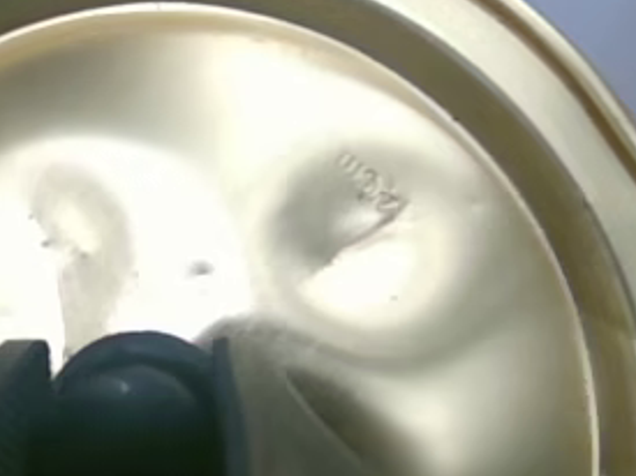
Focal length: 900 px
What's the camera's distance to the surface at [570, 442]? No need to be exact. 6 in
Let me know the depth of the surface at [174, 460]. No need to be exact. 5 in
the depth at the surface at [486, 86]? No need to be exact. 5 in
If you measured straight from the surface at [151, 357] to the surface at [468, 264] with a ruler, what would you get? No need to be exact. 2 in
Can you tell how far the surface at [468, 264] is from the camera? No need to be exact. 6 in
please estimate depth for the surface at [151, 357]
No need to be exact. 5 in
